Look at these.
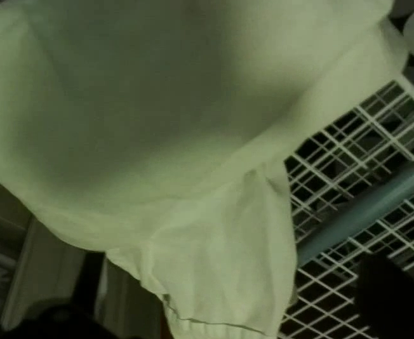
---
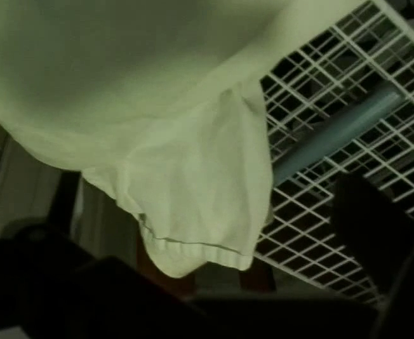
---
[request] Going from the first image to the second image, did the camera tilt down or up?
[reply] down
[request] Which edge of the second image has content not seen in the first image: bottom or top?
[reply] bottom
